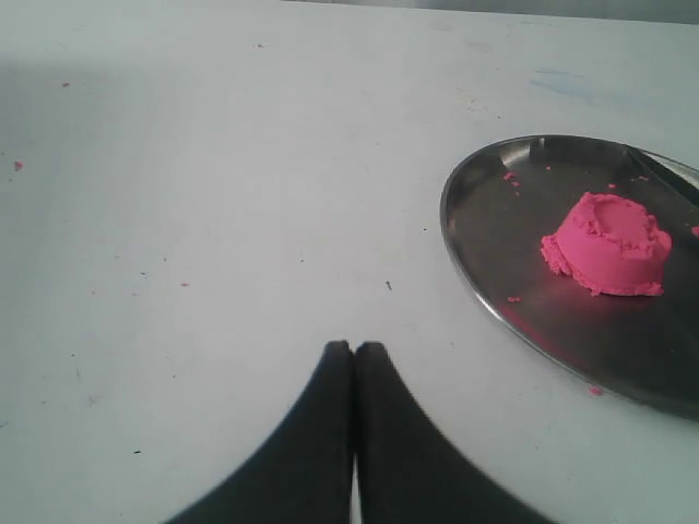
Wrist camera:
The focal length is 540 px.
Does the camera see the spot at column 235, row 397 from a shorter distance than the spot at column 654, row 269? -> yep
Compute the norm of the vector from the spot at column 235, row 397 to the spot at column 230, row 304. Use cm. Number only. -> 5.8
Between the spot at column 525, row 435 and the spot at column 305, row 369, what's the distance (cm)? Number only. -> 10.6
What's the depth of the spot at column 305, row 369 in this frame (cm)? Number only. -> 26.0
Is it the spot at column 426, row 104 or the spot at column 525, row 435 that's farther from the camera? -> spot at column 426, row 104
Is distance camera to the spot at column 230, row 304 smaller than 10 cm? -> nope
